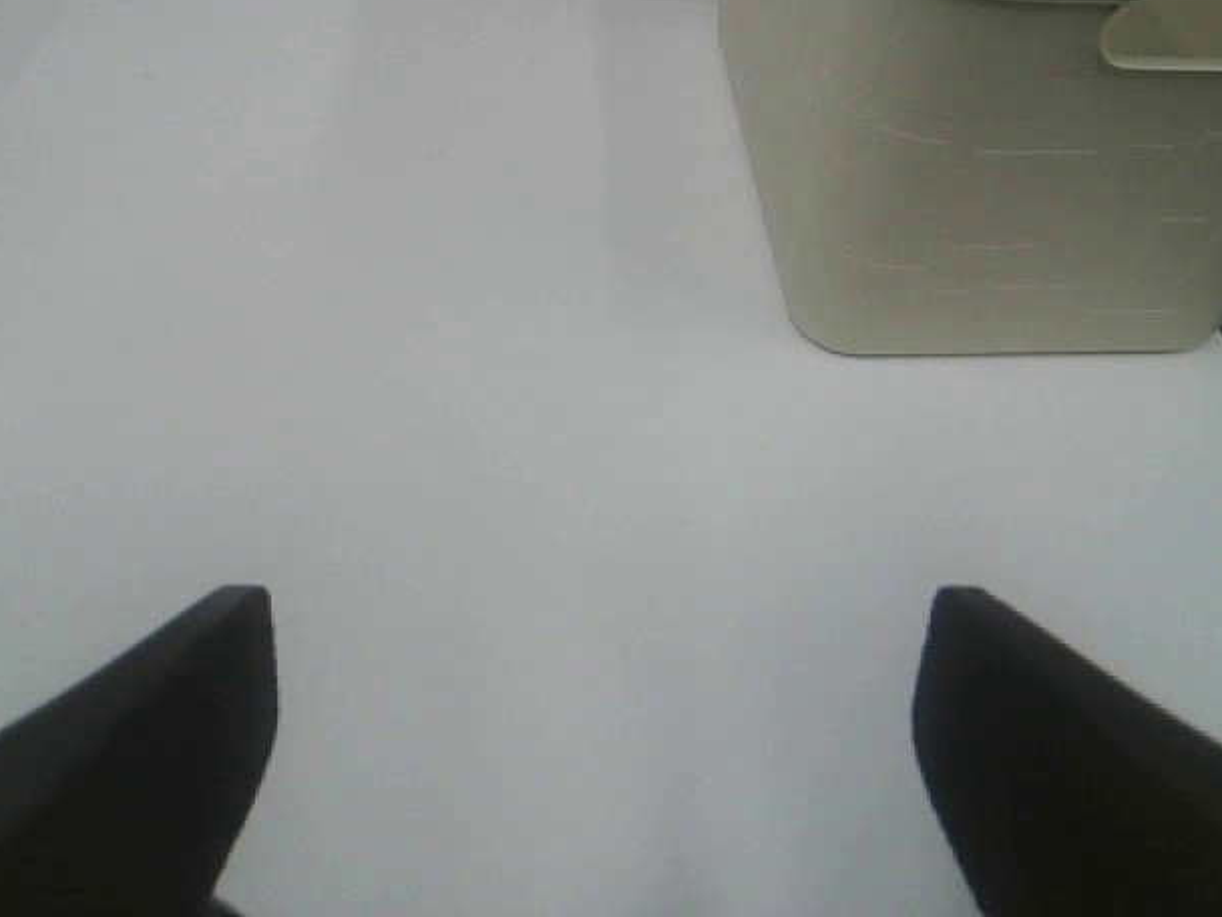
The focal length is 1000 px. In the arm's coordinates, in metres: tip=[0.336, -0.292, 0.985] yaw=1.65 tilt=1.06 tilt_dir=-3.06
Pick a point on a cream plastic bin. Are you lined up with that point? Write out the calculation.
Cream plastic bin: at (981, 173)
Spot straight below the gripper: below the image
Gap right in the image ≈ 0.156 m
Gap up in the image ≈ 0.268 m
Image right, in the arm's axes = (cos(yaw), sin(yaw)) = (cos(1.65), sin(1.65)) = (-0.079, 0.997)
Image up, in the arm's axes = (-sin(yaw), cos(yaw)) = (-0.997, -0.079)
Move = gap right · image right + gap up · image up = 0.156 · (-0.079, 0.997) + 0.268 · (-0.997, -0.079) = (-0.280, 0.134) m
Goal = tip + move = (0.336, -0.292) + (-0.280, 0.134) = (0.056, -0.158) m
Distance to move = √((-0.280)² + 0.134²) = 0.310 m
Lined up (within 0.02 m)? 0.310 ≥ 0.02, so no
